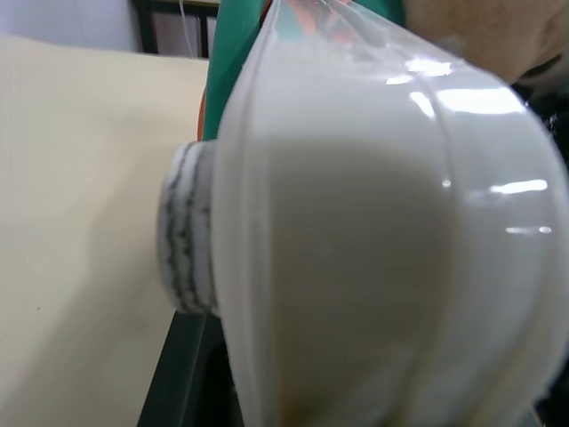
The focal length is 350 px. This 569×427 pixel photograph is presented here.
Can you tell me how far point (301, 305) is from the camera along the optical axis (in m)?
0.071

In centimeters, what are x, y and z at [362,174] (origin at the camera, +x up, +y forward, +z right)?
(0.8, 7.1, 1.6)

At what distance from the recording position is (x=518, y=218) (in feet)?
0.236

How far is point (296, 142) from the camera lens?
2.88 inches

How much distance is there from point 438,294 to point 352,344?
2.0 cm

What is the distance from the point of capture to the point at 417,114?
0.077 m

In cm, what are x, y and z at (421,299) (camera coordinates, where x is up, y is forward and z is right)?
(-1.7, 7.1, 2.8)

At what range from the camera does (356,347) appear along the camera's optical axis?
0.072m

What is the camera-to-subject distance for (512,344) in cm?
7.1

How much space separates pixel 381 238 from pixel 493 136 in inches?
1.44

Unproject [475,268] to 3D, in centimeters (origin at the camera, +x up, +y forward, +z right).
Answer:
(-1.1, 7.0, 3.8)

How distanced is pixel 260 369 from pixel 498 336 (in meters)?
0.050

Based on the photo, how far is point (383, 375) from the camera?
73mm

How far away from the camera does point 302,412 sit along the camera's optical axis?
7.5cm

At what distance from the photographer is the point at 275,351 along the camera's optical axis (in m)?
0.073

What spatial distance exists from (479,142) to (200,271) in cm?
6.8
